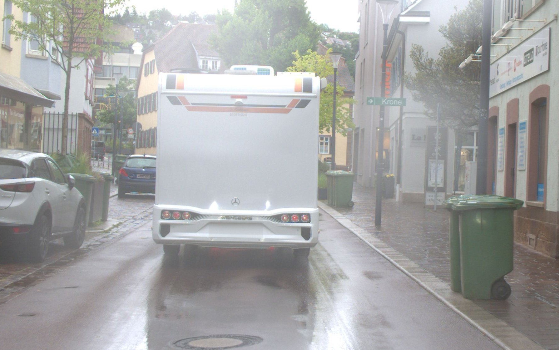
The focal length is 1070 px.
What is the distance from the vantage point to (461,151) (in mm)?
36650

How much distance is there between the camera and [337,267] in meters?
14.4

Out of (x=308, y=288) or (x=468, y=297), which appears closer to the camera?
(x=468, y=297)

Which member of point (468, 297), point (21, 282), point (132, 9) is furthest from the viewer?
point (132, 9)

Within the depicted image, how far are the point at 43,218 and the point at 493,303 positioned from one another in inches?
249

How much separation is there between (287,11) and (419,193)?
67.2 ft

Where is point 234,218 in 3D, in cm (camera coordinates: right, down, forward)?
(-59, 57, 1411)

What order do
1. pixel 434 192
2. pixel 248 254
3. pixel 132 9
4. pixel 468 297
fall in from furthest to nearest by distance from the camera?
pixel 434 192 > pixel 132 9 > pixel 248 254 > pixel 468 297

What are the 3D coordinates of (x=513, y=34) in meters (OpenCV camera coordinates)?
(4.79, -2.85, 21.85)

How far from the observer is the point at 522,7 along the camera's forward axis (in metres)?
21.1

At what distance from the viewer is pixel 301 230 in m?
14.1

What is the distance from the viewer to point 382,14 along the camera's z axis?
5350 cm

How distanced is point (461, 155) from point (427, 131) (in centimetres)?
143

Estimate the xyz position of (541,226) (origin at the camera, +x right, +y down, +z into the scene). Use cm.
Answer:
(451, 89, 1843)

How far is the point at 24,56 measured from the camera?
1306 inches

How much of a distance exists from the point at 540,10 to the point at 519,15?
1.26m

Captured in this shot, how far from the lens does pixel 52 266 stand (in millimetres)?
14446

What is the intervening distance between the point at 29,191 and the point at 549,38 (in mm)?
9070

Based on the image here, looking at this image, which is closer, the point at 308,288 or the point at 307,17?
the point at 308,288

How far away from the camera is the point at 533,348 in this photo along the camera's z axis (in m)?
8.64

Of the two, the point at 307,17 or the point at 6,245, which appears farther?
the point at 307,17

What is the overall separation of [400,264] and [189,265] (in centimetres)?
335

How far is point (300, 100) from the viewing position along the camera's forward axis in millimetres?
14177
